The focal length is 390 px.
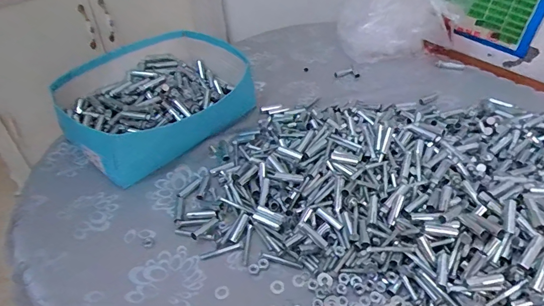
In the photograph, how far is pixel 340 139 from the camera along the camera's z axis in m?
0.572

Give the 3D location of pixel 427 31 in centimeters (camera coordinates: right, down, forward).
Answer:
(32.2, -25.0, 80.4)

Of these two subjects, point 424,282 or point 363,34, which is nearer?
point 424,282

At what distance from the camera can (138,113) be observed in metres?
0.621

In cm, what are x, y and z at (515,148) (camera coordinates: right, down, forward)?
(36.7, -0.6, 58.9)

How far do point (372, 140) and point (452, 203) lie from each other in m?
0.141

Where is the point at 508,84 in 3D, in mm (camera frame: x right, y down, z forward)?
(474, -138, 781)

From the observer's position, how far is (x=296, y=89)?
755 mm

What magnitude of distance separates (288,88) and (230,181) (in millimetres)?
273

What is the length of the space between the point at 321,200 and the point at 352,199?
0.039m

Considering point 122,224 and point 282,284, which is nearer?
point 282,284

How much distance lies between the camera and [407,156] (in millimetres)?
543

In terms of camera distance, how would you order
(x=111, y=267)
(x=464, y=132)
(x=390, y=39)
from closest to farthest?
(x=111, y=267), (x=464, y=132), (x=390, y=39)

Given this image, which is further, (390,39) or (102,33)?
(102,33)

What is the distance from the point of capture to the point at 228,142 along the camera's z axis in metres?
0.642

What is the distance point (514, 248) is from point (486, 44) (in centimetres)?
54.4

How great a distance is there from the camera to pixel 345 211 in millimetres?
509

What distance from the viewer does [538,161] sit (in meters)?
0.565

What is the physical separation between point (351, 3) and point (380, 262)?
565mm

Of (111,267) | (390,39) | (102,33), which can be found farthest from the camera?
(102,33)

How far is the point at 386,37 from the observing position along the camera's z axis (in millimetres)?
788

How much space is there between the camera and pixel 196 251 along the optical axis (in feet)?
1.604

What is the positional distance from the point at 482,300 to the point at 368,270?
0.122m
